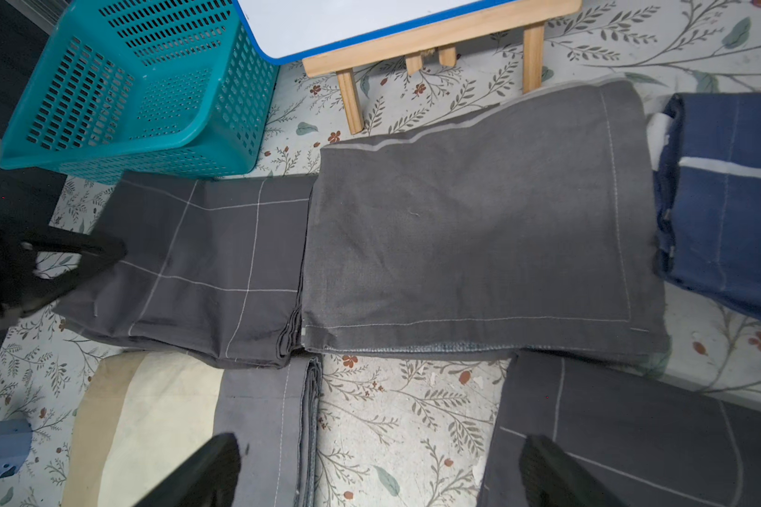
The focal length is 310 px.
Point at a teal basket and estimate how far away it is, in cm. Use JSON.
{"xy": [150, 90], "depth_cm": 53.2}
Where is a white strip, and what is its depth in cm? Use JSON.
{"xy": [726, 169], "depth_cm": 22.1}
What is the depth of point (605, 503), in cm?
6.6
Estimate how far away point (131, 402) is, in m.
0.326
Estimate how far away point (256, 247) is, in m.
0.344
